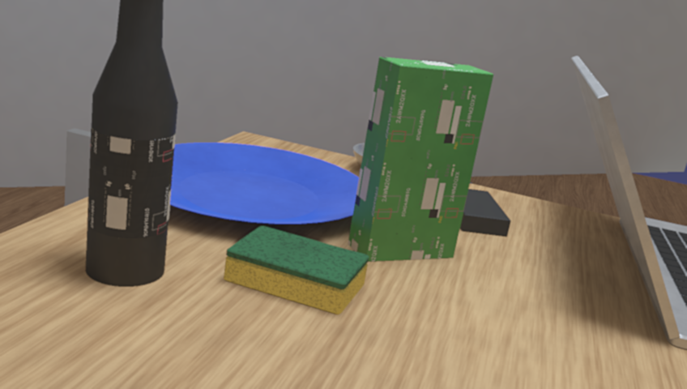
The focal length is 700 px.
Input: Can you tell how far the sponge near (296, 269) is from the camera? Tell me briefly.
Output: Relative to the camera, the sponge near (296, 269) sits at a depth of 53.8 centimeters.
Input: Quick one: depth of the box near (484, 215)? Tell me briefly.
Output: The distance between the lens and the box near (484, 215) is 76.0 centimeters.
Input: Between pixel (106, 211) and the plate near (259, 184), how much farther out is the latter? Tell me briefly.
Output: Relative to the camera, the plate near (259, 184) is deeper than pixel (106, 211) by 28.4 centimeters.
Input: How much more distant from the viewpoint is pixel (582, 70) than pixel (537, 362)? Tell me briefly.
Output: The difference in camera distance, pixel (582, 70) minus pixel (537, 362), is 19.1 centimeters.
